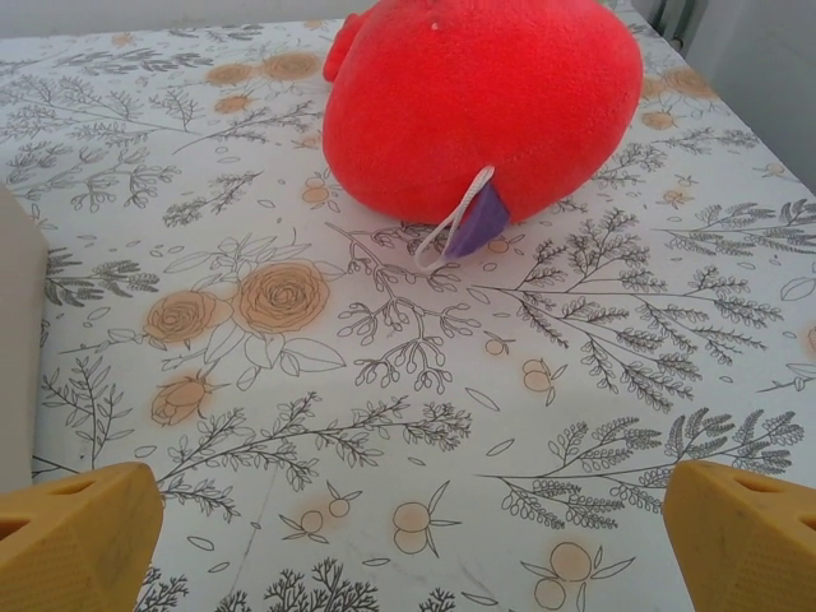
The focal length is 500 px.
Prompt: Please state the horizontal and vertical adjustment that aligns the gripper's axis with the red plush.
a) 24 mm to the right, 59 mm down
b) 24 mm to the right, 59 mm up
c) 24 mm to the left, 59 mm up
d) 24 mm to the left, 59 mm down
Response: b

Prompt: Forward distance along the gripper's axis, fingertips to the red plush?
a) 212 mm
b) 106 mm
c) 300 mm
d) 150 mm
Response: b

